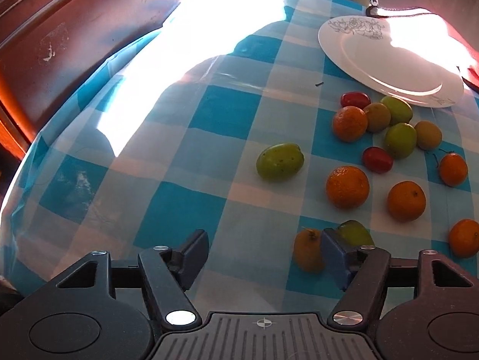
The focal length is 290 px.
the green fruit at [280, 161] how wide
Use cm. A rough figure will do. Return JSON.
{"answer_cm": 4}
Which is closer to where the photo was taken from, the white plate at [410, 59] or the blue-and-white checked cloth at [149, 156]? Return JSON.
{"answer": "blue-and-white checked cloth"}
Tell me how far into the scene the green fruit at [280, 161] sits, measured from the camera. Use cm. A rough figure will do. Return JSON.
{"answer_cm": 21}
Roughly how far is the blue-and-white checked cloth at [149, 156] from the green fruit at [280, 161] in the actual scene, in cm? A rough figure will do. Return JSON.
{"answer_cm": 12}
